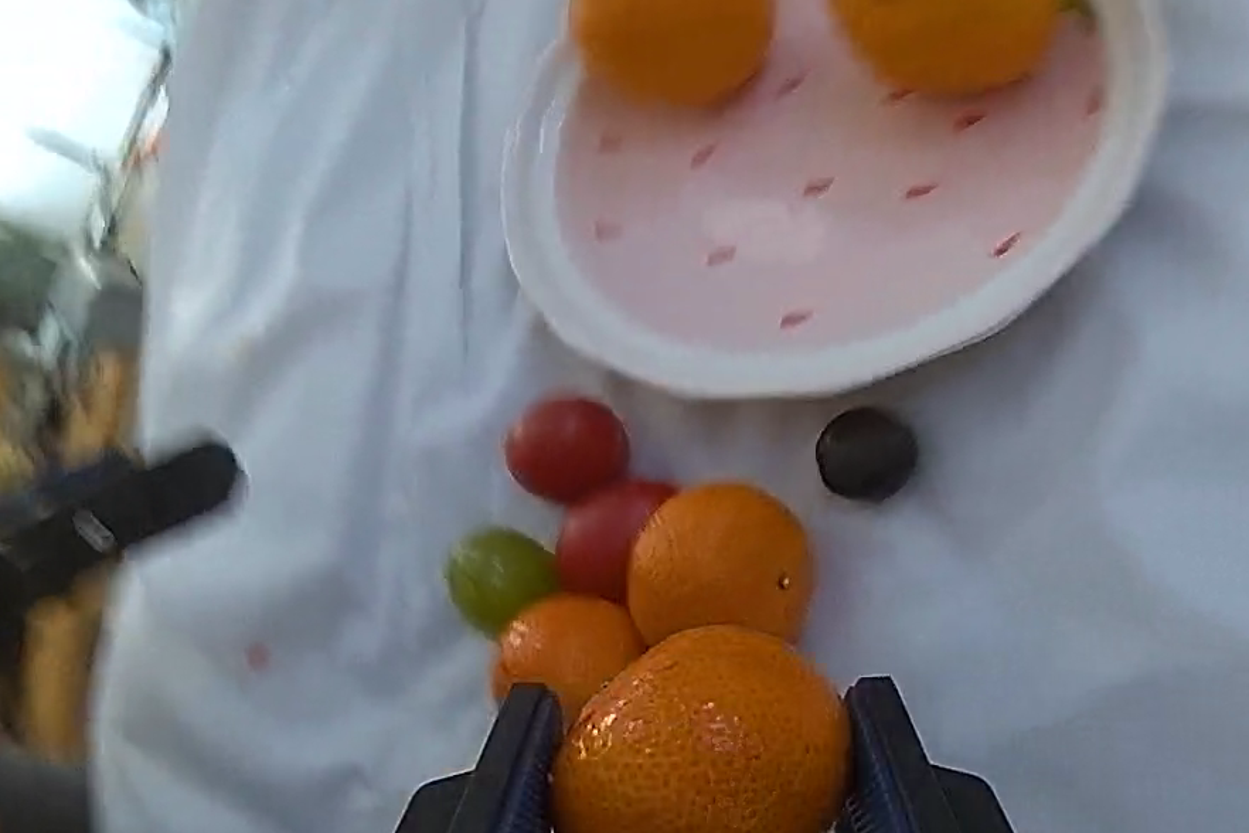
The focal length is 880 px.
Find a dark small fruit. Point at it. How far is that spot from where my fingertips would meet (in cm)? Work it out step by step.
Where the fingertips would meet: pixel (709, 724), depth ≈ 12.9 cm
Dark small fruit: pixel (865, 452), depth ≈ 19.6 cm
Ahead = object depth - fingertip depth = 19.6 - 12.9 = 6.7 cm
Right of the fingertips ≈ 3.6 cm
Down from the fingertips ≈ -4.4 cm
Distance = √(ahead² + right² + down²) = √(6.7² + 3.6² + (-4.4)²) = 8.8 cm
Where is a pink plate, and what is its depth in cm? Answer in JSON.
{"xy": [819, 234], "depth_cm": 23.3}
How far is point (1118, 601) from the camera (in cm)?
16.2
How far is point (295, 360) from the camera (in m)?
0.302
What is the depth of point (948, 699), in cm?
17.9
